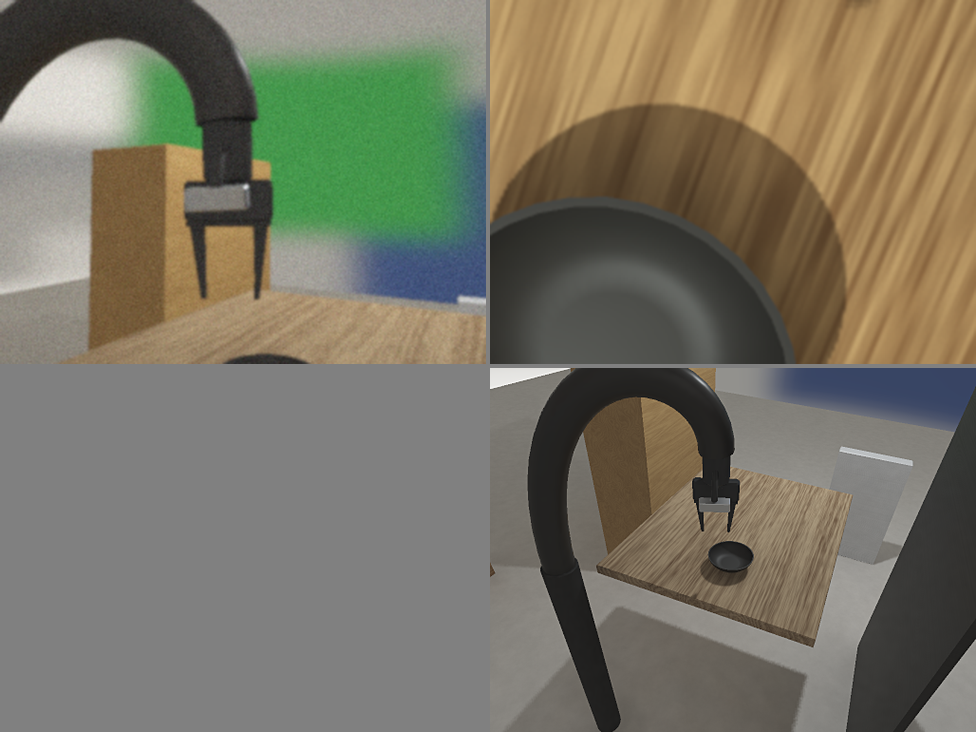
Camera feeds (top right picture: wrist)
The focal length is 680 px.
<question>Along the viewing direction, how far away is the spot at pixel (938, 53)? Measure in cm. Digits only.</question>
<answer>22.5</answer>
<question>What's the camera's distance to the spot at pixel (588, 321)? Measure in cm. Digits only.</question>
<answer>23.4</answer>
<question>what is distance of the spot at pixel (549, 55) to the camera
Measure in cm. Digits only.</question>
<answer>22.6</answer>
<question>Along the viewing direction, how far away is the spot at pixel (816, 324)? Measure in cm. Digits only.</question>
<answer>23.7</answer>
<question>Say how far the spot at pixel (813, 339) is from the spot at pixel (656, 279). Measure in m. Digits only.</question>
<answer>0.059</answer>
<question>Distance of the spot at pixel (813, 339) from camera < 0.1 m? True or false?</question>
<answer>False.</answer>
